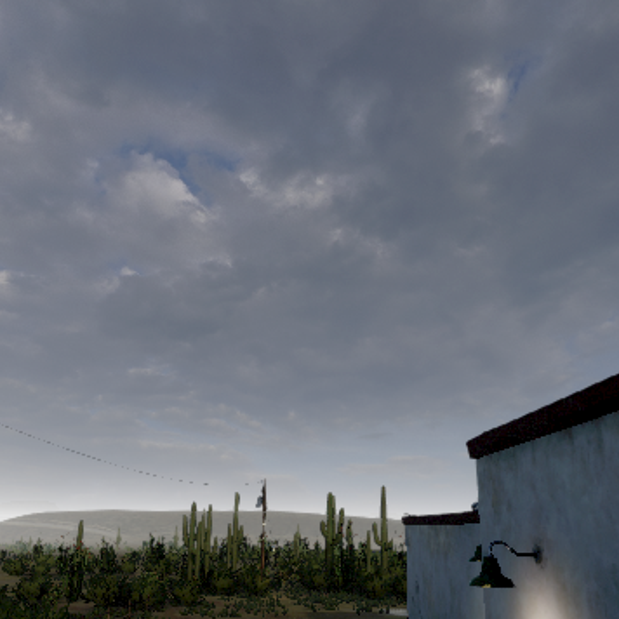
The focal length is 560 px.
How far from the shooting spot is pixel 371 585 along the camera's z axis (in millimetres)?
35936

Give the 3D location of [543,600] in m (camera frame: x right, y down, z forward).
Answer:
(2.37, 2.99, 5.29)

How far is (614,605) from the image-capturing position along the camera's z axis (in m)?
4.19

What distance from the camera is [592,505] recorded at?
465 centimetres

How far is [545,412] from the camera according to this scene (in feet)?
18.0

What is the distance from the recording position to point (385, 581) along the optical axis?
36.4 meters

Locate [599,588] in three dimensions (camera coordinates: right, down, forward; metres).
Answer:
(2.45, 2.39, 4.42)

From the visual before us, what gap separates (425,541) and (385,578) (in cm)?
2810

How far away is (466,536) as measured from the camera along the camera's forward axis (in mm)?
11853

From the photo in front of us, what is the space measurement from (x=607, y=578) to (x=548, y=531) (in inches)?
39.7

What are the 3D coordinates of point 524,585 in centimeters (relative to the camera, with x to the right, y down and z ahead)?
(235, 305, 571)

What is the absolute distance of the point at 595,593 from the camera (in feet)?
14.6

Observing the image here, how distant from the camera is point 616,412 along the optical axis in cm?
447

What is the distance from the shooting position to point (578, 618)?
15.3 feet

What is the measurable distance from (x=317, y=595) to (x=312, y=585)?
5.66 m
